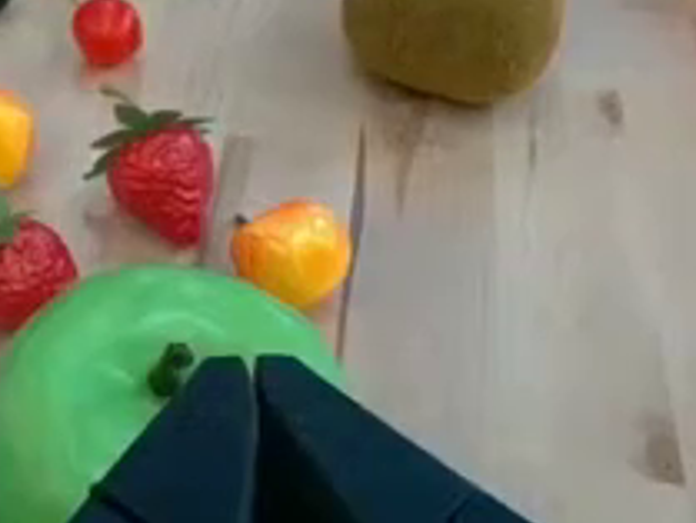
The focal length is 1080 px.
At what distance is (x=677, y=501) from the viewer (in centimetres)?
27.8

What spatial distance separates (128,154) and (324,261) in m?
0.066

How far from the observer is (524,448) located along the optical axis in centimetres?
28.2

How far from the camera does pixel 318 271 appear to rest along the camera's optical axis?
292 mm

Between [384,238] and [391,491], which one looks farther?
[384,238]

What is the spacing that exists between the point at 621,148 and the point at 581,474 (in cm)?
13.5

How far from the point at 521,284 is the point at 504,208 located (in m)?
0.033

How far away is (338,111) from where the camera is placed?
1.217 ft

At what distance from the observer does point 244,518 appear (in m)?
0.072

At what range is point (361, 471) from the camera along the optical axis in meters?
0.080

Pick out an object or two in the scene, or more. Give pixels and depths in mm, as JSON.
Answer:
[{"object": "green apple", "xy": [74, 421], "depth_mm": 191}, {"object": "kiwi", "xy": [447, 14], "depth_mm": 357}]

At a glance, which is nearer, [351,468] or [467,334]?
[351,468]

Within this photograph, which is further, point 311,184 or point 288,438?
point 311,184

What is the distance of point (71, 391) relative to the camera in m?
0.195

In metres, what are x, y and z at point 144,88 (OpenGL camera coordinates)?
(-0.070, 0.060, -0.368)

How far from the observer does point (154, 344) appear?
8.06 inches

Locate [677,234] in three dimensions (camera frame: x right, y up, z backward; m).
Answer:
(0.097, 0.008, -0.348)
